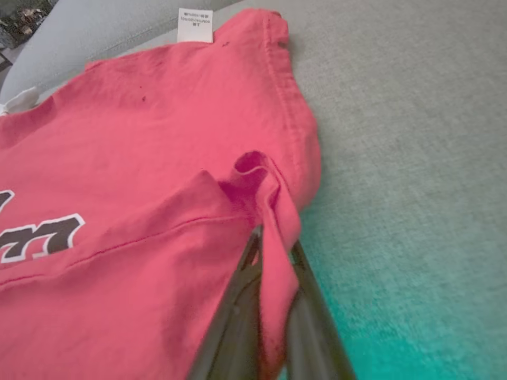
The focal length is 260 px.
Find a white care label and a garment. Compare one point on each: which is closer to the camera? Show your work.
White care label: at (194, 27), depth ≈ 19.8 cm
Garment: at (107, 202), depth ≈ 14.6 cm
Depths: 14.6 < 19.8
Closer to the camera: garment
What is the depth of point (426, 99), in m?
0.134
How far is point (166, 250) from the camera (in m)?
0.112
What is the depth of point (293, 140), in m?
0.123
